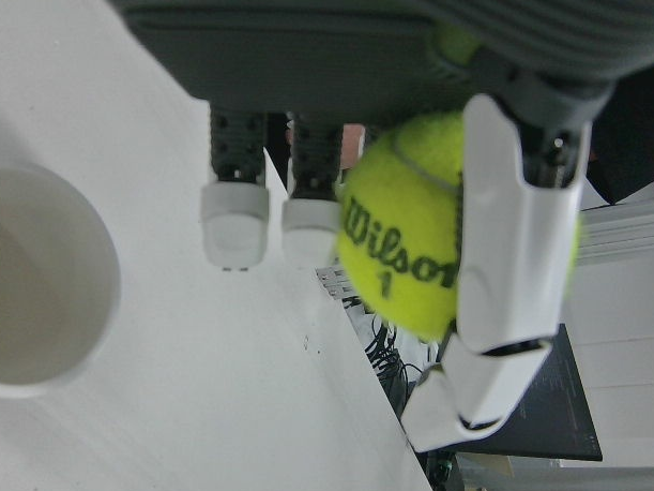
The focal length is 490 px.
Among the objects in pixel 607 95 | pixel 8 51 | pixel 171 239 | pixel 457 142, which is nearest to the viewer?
pixel 607 95

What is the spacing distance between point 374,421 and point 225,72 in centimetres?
78.6

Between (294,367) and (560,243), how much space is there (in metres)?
0.549

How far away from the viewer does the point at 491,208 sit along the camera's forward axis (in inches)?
2.86

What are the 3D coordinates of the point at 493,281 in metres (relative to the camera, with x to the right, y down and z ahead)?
(0.025, 0.005, 0.075)

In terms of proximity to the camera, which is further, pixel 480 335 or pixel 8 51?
pixel 8 51

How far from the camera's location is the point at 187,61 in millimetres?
85

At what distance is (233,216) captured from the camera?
12.3 centimetres

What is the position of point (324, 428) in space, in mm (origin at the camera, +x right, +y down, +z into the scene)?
(-3, 243, 655)

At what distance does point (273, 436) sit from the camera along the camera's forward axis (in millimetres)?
537

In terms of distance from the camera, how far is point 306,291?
636mm

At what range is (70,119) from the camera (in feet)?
1.111

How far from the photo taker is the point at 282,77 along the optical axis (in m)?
0.087

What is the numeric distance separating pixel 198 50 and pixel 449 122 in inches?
1.82

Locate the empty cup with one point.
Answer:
(37, 280)

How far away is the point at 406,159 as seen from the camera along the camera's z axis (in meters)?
0.094

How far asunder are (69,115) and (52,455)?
0.726 ft

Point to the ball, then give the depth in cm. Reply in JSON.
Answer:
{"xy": [413, 249], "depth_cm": 9.4}
